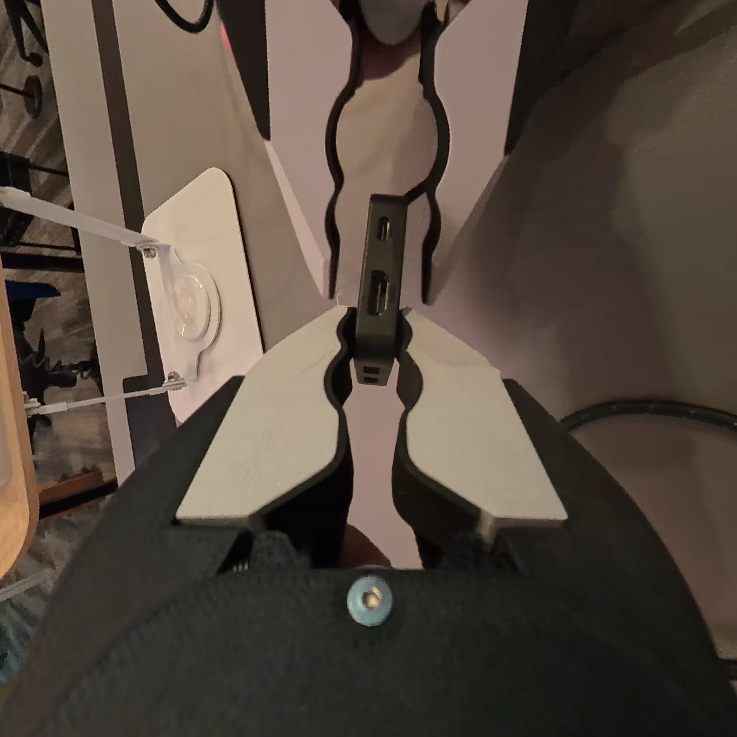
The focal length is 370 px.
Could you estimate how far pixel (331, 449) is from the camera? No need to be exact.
~8 cm

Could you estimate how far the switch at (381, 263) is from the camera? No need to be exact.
~12 cm

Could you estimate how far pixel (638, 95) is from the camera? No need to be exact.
~15 cm

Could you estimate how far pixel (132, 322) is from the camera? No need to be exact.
~45 cm

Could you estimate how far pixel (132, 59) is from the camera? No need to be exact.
~38 cm

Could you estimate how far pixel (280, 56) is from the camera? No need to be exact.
~10 cm

